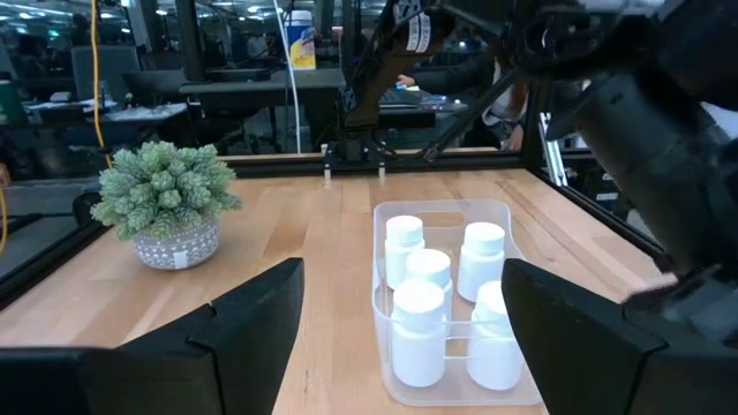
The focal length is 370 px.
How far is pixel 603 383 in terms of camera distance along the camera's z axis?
7.3 cm

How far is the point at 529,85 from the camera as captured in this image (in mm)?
709

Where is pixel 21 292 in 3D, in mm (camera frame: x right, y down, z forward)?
(-381, 87, 401)

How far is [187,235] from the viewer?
40.9 cm

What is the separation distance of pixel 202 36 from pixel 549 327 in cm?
127.3

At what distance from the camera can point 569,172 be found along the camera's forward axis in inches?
30.83

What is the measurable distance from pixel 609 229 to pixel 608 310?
531 mm

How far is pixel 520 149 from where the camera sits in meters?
0.792

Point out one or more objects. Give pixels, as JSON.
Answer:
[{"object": "basket", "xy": [462, 213]}]

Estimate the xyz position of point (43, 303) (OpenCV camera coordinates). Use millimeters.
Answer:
(-344, 96, 385)

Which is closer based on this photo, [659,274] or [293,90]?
[659,274]

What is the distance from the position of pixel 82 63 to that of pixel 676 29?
3542 mm

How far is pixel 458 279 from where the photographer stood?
38.3cm

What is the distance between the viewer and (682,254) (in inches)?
8.28

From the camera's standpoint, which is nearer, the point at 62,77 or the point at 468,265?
the point at 468,265

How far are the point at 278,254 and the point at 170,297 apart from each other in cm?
13.0

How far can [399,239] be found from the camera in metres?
0.370

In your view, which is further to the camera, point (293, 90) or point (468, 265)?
point (293, 90)
